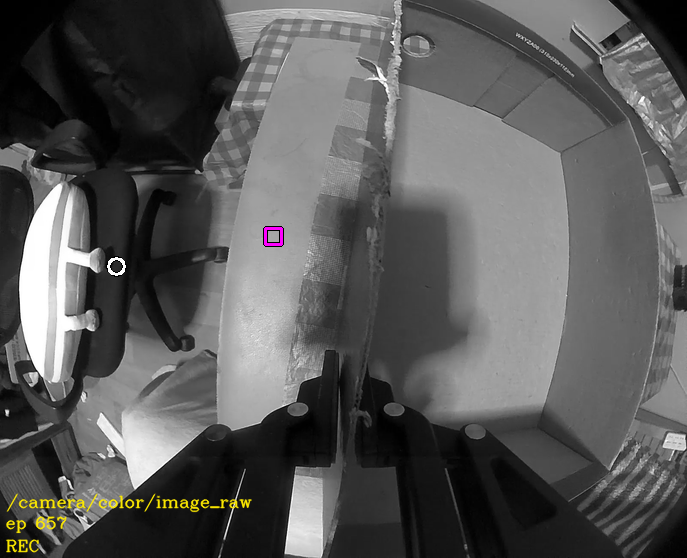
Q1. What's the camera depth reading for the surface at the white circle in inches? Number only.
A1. 15.5

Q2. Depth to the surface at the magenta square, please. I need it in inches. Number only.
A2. 6.7

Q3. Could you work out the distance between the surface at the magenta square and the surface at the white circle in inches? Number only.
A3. 18.6

